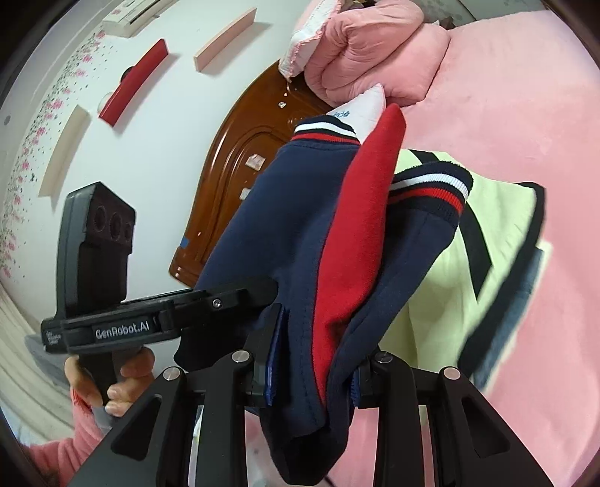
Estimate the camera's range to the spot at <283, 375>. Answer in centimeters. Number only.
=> 8.4
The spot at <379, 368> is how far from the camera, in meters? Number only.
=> 0.069
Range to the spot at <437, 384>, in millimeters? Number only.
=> 61
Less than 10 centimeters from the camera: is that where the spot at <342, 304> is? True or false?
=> True.
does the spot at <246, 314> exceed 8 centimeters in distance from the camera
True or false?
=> True.
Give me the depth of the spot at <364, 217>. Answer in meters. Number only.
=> 0.078
